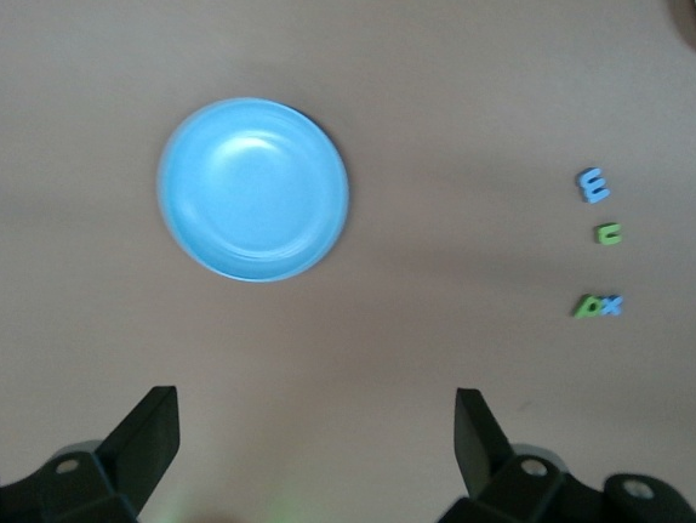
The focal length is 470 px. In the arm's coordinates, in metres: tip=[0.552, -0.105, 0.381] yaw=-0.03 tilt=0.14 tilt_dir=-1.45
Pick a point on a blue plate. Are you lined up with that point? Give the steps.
Blue plate: at (254, 180)
Where the gripper would land: (329, 216)
Offset right in the image: about -0.082 m
Offset up in the image: about 0.043 m
Image right, in the arm's axes = (cos(yaw), sin(yaw)) = (cos(-0.03), sin(-0.03)) = (1.000, -0.030)
Image up, in the arm's axes = (-sin(yaw), cos(yaw)) = (0.030, 1.000)
Move = offset right * image right + offset up * image up = -0.082 * (1.000, -0.030) + 0.043 * (0.030, 1.000) = (-0.081, 0.045) m
Target = tip + move = (0.552, -0.105) + (-0.081, 0.045) = (0.471, -0.060) m
Length of the move = sqrt((-0.081)^2 + 0.045^2) = 0.093 m
Lined up (within 0.02 m)? 0.093 >= 0.02, so no
